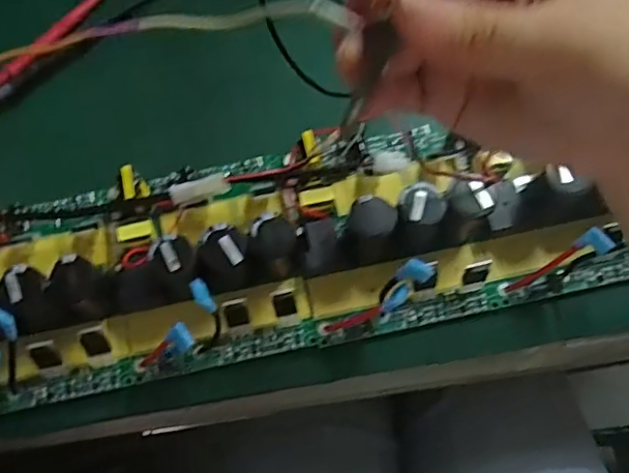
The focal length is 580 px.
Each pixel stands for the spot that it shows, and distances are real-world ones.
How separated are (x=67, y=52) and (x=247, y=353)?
273mm

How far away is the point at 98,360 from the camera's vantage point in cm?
36.2

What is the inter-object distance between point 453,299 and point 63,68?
341 mm

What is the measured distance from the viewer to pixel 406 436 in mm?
565

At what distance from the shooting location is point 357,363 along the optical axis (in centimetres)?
38.0

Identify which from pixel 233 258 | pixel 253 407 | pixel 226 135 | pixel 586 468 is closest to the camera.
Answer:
pixel 233 258

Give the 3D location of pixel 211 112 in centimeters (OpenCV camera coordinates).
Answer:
(-8.8, -10.5, 49.1)

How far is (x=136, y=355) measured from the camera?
36.9 centimetres

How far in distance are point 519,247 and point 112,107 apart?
33.4cm

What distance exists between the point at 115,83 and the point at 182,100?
5.5 centimetres

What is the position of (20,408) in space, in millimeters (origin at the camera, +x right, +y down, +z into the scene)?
(-190, 111, 358)

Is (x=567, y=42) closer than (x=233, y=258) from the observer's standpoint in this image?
Yes

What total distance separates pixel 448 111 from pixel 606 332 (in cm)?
22.1

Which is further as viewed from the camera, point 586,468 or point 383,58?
point 586,468

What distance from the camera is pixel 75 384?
36.4 cm

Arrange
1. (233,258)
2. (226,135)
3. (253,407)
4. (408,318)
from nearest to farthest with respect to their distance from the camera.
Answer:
(233,258) < (408,318) < (253,407) < (226,135)

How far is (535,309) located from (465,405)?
206mm

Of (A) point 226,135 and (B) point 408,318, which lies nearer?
(B) point 408,318

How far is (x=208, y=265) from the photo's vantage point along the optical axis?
0.34 m

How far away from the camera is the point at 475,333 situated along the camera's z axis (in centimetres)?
39.2

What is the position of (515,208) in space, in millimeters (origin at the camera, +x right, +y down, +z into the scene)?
(131, -18, 386)

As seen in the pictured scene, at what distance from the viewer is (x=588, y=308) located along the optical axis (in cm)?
38.2

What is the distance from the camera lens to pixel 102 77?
0.46 m
